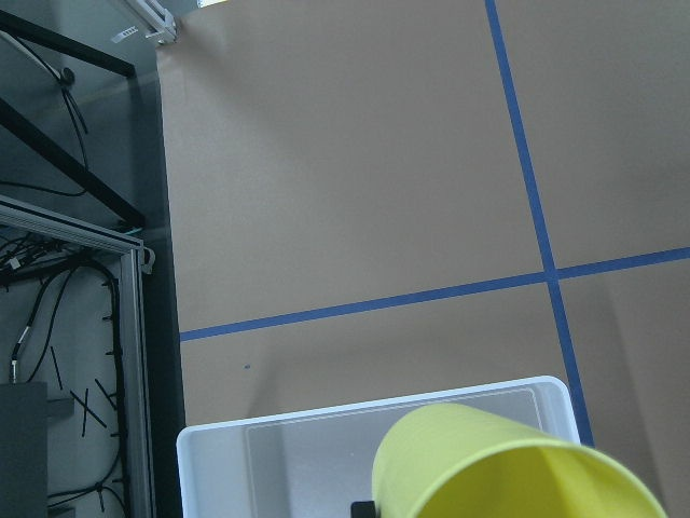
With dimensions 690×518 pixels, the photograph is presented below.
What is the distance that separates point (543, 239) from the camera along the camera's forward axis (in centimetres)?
47.7

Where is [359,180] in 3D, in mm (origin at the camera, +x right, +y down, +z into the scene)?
(15, -87, 534)

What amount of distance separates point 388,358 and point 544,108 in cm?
29.2

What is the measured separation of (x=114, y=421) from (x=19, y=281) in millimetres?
555

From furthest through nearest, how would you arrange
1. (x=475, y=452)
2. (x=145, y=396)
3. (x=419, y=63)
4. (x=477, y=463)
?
(x=145, y=396)
(x=419, y=63)
(x=477, y=463)
(x=475, y=452)

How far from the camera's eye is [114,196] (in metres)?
1.487

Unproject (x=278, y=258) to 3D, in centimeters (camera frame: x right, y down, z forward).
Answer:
(-7.2, -0.4, 54.3)

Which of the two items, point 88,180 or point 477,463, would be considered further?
point 88,180

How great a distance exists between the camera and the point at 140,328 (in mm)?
1425

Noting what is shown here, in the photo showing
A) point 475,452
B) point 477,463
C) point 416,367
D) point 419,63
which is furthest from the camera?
point 419,63

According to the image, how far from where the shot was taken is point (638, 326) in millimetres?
444

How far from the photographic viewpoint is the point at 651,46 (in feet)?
1.572

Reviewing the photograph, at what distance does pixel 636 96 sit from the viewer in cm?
47.6

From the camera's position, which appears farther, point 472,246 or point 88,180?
point 88,180

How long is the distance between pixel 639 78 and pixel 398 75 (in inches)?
9.25

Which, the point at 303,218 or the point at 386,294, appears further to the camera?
the point at 303,218

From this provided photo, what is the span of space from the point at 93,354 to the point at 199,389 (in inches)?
41.81

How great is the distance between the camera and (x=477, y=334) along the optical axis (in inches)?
18.83

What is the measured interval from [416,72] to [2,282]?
1558 mm

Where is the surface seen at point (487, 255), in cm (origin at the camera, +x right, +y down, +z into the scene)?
(13.8, -0.7, 48.8)

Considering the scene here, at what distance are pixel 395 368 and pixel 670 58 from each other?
1.297 ft

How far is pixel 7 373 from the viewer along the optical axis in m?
1.495

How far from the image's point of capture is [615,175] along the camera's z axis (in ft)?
1.540
